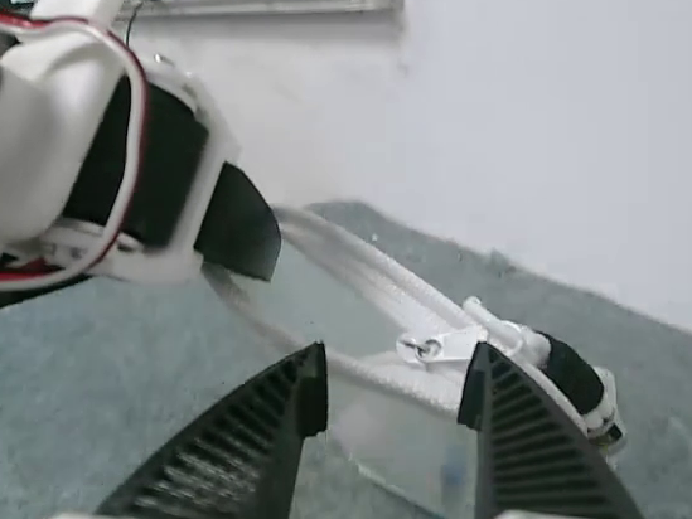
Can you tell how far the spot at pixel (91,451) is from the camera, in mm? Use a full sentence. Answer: Along the camera's viewing axis, the spot at pixel (91,451) is 363 millimeters out.
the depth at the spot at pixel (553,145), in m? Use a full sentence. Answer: Along the camera's viewing axis, the spot at pixel (553,145) is 0.460 meters out.
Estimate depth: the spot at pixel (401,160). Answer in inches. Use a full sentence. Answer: From where the picture was taken, the spot at pixel (401,160) is about 24.1 inches away.
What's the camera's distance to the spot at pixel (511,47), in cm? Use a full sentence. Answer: In camera coordinates, the spot at pixel (511,47) has a depth of 45.9 centimeters.
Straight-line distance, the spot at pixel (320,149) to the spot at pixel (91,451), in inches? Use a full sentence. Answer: The Euclidean distance from the spot at pixel (320,149) to the spot at pixel (91,451) measures 18.5 inches.
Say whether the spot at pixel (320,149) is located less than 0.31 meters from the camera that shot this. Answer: no
